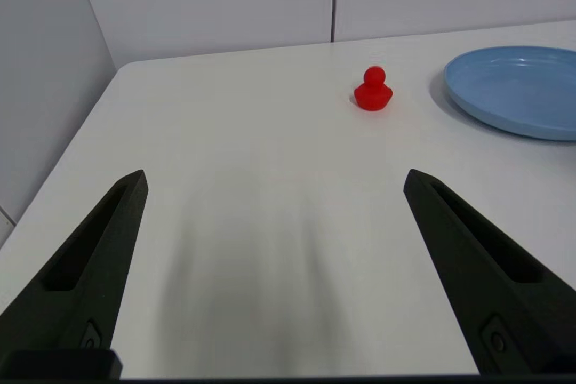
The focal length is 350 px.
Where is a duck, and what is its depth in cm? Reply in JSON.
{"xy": [373, 89], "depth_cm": 41.2}
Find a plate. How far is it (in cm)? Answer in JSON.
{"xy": [521, 91], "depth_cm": 41.6}
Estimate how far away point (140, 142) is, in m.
0.429
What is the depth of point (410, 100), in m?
0.431
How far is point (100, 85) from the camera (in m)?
0.570
